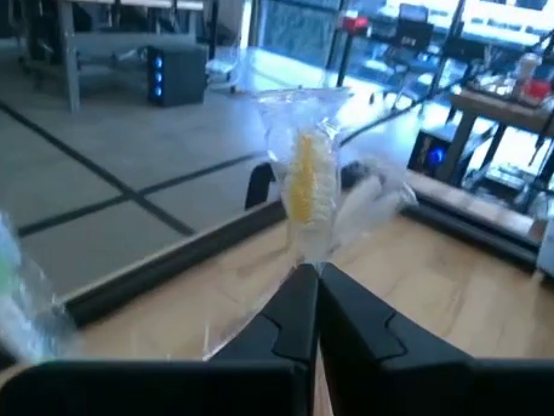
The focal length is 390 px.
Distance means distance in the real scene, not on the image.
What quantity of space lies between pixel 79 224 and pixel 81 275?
37.5 centimetres

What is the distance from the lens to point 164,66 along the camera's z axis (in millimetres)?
3227

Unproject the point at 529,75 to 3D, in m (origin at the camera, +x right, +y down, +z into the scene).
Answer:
(1.099, -0.576, 1.682)

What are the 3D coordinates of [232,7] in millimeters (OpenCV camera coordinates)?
(-494, -2203, 4320)

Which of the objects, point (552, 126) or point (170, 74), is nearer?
point (552, 126)

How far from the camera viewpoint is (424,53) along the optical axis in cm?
366.5

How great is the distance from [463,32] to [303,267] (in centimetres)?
417.8

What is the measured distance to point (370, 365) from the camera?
0.200 feet

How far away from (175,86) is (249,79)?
113.6 cm

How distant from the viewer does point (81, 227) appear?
181.7 centimetres

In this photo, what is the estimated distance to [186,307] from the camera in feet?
1.219

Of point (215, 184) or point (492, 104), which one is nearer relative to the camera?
point (492, 104)

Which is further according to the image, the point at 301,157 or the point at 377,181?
the point at 377,181

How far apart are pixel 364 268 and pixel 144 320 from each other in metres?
0.252

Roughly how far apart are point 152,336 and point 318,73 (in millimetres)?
4851

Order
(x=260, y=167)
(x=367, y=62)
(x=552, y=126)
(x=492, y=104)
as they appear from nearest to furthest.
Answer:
(x=260, y=167), (x=552, y=126), (x=492, y=104), (x=367, y=62)

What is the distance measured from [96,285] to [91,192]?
1922 mm

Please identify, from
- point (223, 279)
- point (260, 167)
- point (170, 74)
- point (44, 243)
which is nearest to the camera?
point (223, 279)

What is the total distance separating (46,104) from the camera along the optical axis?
3095mm

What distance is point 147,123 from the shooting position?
3049 mm

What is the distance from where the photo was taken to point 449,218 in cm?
57.9

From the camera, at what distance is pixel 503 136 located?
2.678m

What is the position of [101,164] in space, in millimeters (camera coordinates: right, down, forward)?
(-1060, -263, 2377)
